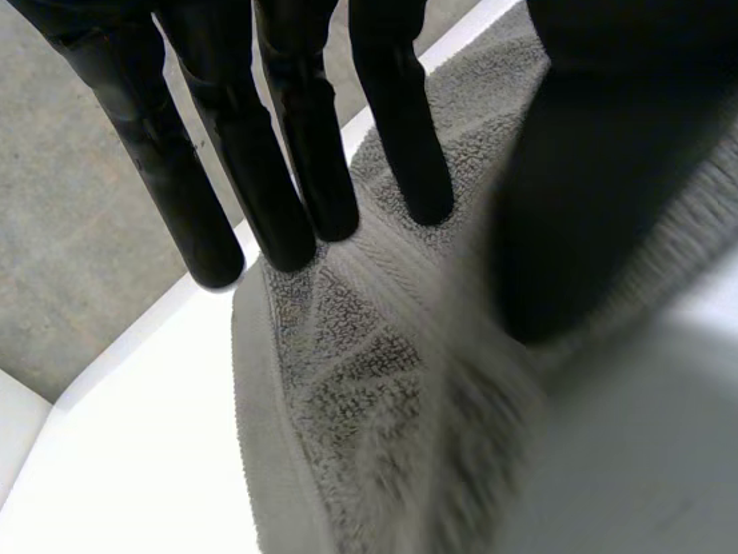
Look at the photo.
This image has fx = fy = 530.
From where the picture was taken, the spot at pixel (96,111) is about sixty centimetres away.
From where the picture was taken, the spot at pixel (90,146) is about sixty-one centimetres away.
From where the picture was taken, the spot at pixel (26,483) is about forty-six centimetres away.
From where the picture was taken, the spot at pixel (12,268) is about sixty-one centimetres away.
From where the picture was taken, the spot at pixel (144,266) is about sixty-five centimetres away.
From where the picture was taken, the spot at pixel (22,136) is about fifty-eight centimetres away.
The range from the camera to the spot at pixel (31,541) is thirty-five centimetres.
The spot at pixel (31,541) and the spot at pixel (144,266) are thirty-six centimetres apart.
